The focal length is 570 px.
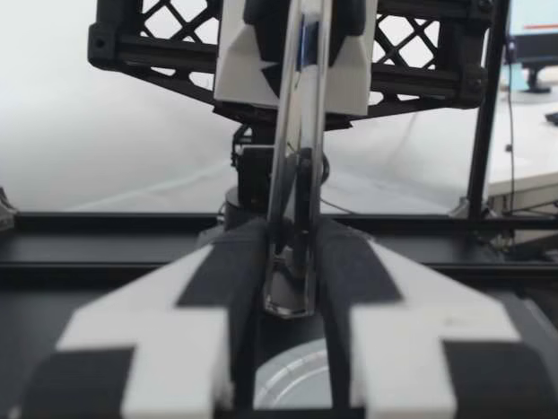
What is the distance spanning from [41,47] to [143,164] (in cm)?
23.5

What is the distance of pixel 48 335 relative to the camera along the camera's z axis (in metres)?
0.613

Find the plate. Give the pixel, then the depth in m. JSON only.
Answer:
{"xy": [288, 383], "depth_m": 0.529}

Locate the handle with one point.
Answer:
(293,172)

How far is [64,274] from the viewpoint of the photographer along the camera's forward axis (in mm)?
726

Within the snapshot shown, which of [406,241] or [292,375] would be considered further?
[406,241]

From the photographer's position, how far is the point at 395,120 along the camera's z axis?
3.136 ft

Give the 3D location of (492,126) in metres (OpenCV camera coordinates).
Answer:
(0.319, -0.124, 0.846)

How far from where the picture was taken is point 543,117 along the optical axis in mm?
1558

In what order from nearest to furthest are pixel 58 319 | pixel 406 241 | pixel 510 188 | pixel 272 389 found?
pixel 272 389, pixel 58 319, pixel 406 241, pixel 510 188

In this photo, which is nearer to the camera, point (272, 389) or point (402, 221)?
point (272, 389)

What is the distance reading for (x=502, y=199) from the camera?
3.224 feet

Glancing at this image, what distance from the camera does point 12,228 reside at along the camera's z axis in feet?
2.872

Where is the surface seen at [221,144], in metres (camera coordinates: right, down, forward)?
(-0.100, -0.112, 0.997)

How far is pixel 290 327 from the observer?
0.626 m

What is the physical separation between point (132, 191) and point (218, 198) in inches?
5.82

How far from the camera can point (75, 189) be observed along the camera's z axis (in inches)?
37.37

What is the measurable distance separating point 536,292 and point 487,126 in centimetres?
27.0

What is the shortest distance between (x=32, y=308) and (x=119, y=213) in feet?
0.848
